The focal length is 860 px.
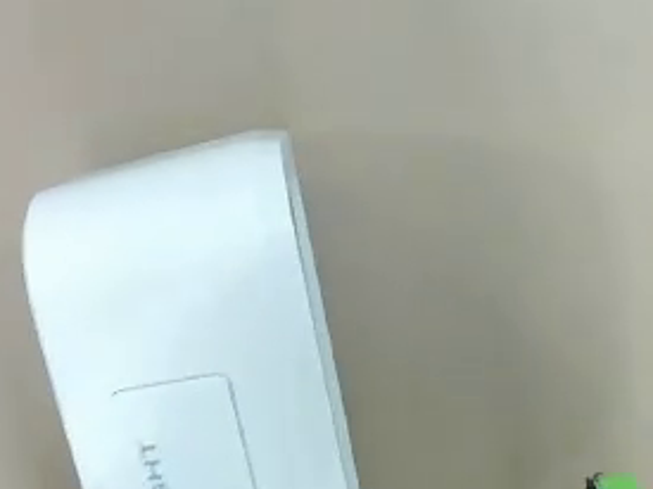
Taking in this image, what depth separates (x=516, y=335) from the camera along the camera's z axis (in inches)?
8.68

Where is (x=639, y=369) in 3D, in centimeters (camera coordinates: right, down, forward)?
(8.6, 3.4, 22.5)

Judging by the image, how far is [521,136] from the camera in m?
0.21

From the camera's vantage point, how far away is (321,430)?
14.7 centimetres

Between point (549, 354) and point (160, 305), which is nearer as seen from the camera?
point (160, 305)

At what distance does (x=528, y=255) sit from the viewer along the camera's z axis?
0.712 ft

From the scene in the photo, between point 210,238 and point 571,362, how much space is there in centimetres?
12.1

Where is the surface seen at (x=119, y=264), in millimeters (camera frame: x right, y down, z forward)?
(-35, 3, 143)

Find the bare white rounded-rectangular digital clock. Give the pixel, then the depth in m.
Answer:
(212,454), 0.146 m

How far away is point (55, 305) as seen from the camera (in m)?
0.14

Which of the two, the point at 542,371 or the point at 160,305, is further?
the point at 542,371

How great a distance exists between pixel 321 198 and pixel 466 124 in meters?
0.04

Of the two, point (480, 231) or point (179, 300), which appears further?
point (480, 231)

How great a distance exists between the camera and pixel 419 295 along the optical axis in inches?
8.54

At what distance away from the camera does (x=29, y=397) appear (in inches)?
8.46

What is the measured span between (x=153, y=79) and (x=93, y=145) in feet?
0.07

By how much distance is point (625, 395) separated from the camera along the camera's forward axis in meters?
0.23

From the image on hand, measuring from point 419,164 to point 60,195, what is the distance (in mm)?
95
